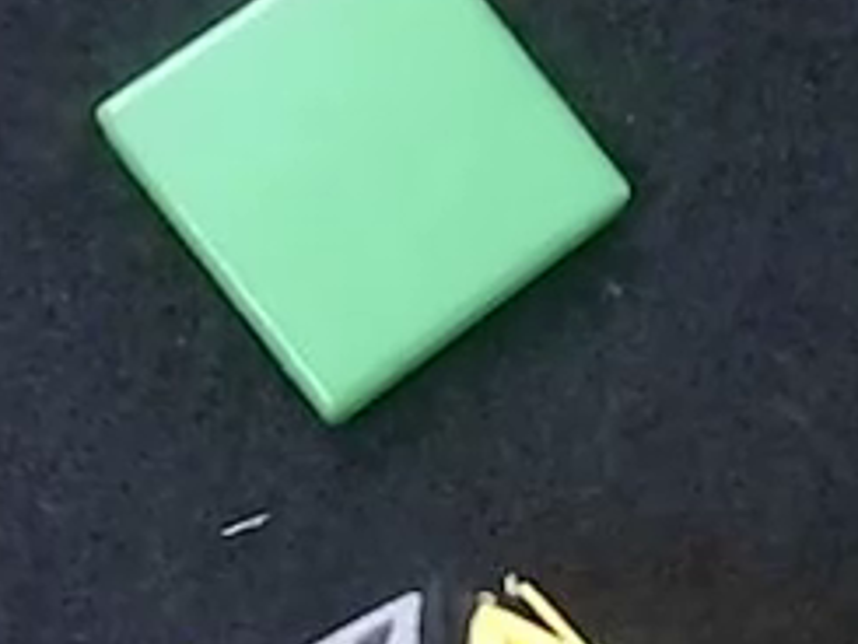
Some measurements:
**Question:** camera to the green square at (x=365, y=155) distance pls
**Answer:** ~5.7 inches

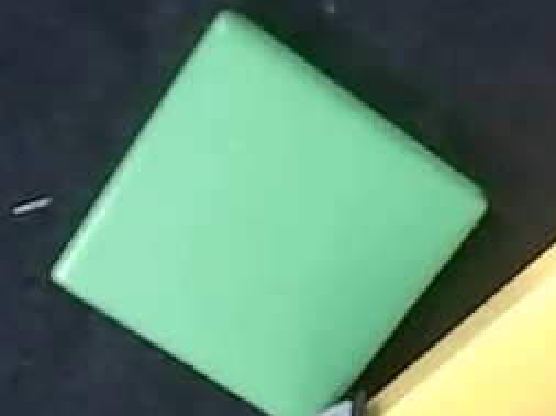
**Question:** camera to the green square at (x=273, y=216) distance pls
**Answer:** ~4.3 inches

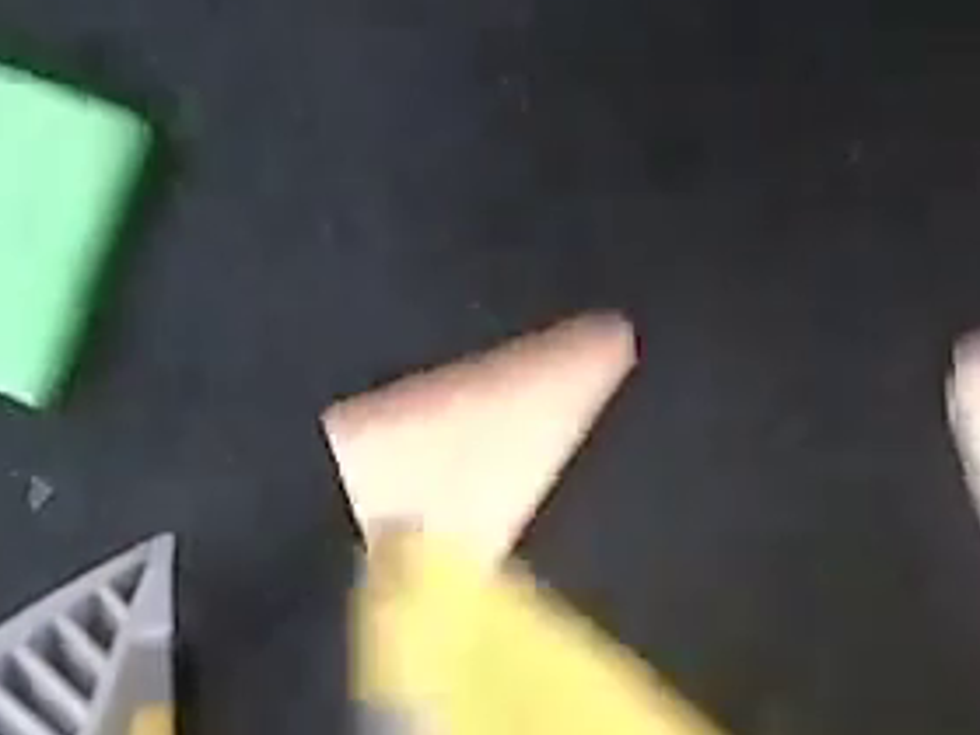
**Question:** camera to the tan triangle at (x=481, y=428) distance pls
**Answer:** ~6.9 inches

